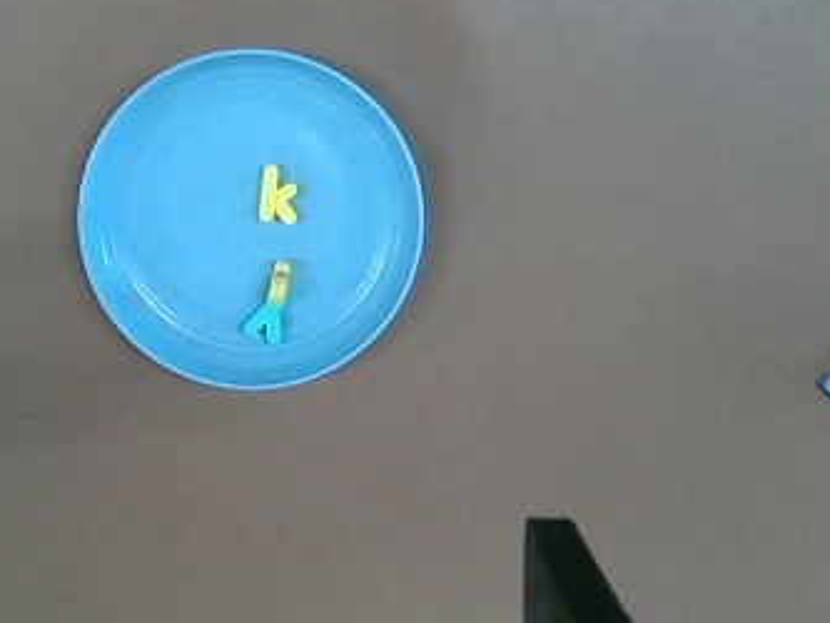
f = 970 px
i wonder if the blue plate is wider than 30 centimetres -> No.
